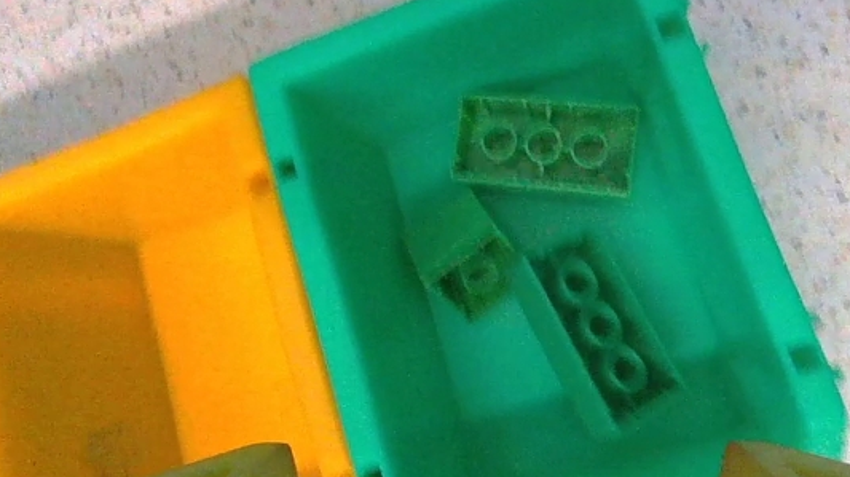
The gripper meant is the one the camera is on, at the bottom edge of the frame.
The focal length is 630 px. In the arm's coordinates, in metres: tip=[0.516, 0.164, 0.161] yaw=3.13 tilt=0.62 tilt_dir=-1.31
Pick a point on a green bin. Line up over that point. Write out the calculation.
Green bin: pixel (735, 254)
Spot straight below the gripper: (573, 393)
Error right in the image ~ 0.046 m
Error up in the image ~ 0.040 m
Image right, in the arm's axes = (cos(yaw), sin(yaw)) = (cos(3.13), sin(3.13)) = (-1.000, 0.012)
Image up, in the arm's axes = (-sin(yaw), cos(yaw)) = (-0.012, -1.000)
Move = error right * image right + error up * image up = 0.046 * (-1.000, 0.012) + 0.040 * (-0.012, -1.000) = (-0.046, -0.039) m
New position = tip + move = (0.516, 0.164) + (-0.046, -0.039) = (0.470, 0.125) m
Length of the move = sqrt((-0.046)**2 + (-0.039)**2) = 0.060 m
Lined up to begin with (within 0.02 m)? 0.060 >= 0.02, so no
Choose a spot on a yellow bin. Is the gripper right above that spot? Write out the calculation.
Yellow bin: pixel (82, 268)
Spot straight below the gripper: (573, 393)
Error right in the image ~ -0.187 m
Error up in the image ~ 0.047 m
Image right, in the arm's axes = (cos(yaw), sin(yaw)) = (cos(3.13), sin(3.13)) = (-1.000, 0.012)
Image up, in the arm's axes = (-sin(yaw), cos(yaw)) = (-0.012, -1.000)
Move = error right * image right + error up * image up = -0.187 * (-1.000, 0.012) + 0.047 * (-0.012, -1.000) = (0.186, -0.049) m
New position = tip + move = (0.516, 0.164) + (0.186, -0.049) = (0.702, 0.115) m
Length of the move = sqrt(0.186**2 + (-0.049)**2) = 0.192 m
Lined up (within 0.02 m)? 0.192 >= 0.02, so no
